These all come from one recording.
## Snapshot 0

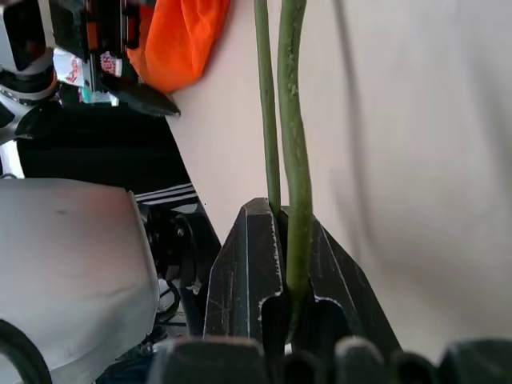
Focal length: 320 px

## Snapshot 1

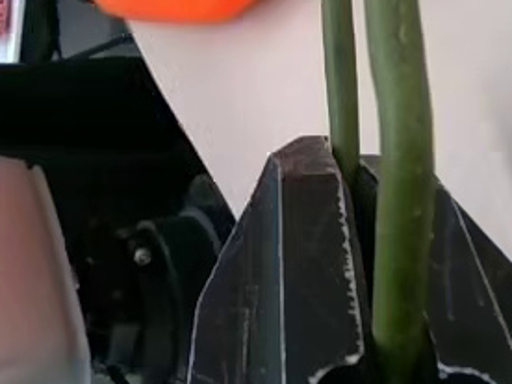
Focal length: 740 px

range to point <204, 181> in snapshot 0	10.6 inches
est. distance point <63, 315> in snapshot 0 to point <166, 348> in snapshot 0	9.9 inches
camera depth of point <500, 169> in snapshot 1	5.4 inches
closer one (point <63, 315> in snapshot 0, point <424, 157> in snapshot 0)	Point <424, 157> in snapshot 0
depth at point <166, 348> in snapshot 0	1.8 inches
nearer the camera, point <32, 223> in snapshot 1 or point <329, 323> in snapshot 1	Point <329, 323> in snapshot 1
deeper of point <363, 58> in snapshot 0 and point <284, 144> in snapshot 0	Point <363, 58> in snapshot 0
